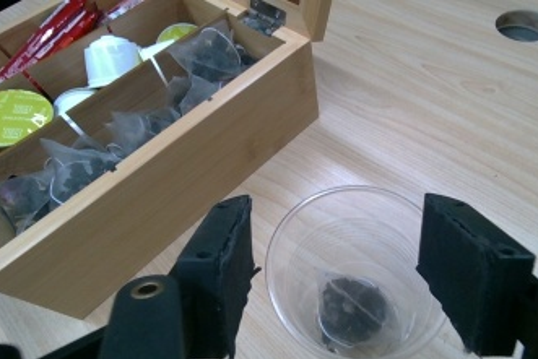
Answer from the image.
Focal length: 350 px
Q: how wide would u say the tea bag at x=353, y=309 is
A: 4.5 cm
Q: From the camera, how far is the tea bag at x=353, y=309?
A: 20.4 cm
